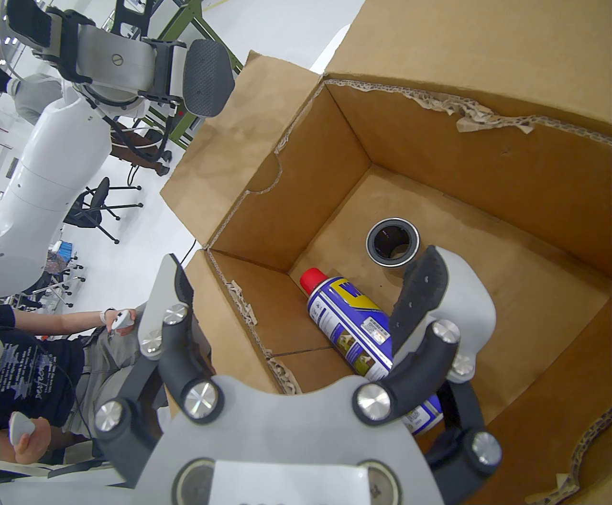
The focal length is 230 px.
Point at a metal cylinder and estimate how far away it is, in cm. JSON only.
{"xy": [394, 242], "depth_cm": 25.7}
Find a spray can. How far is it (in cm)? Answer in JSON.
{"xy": [349, 320], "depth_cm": 23.1}
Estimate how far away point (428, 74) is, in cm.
15.1
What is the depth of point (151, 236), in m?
2.117
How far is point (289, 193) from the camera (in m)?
0.293
